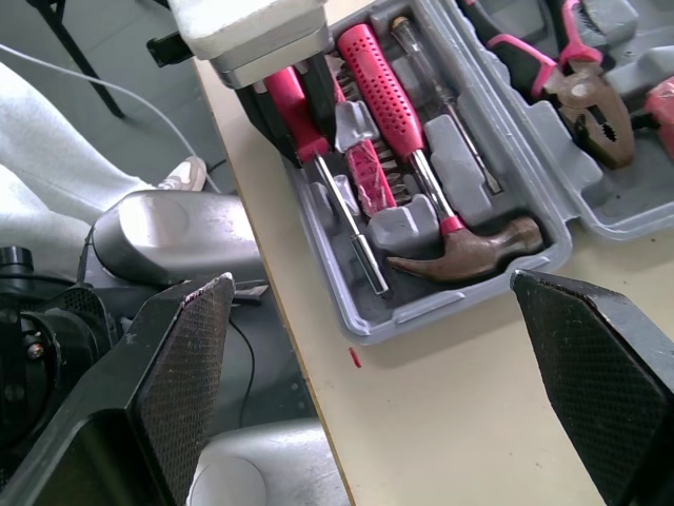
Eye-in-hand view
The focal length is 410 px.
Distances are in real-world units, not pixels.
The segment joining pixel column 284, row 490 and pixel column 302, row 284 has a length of 18.5 cm.
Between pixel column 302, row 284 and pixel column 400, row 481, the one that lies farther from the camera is pixel column 302, row 284.
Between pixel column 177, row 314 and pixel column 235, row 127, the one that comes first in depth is pixel column 177, row 314.
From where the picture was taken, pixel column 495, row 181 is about 21.5 cm away.
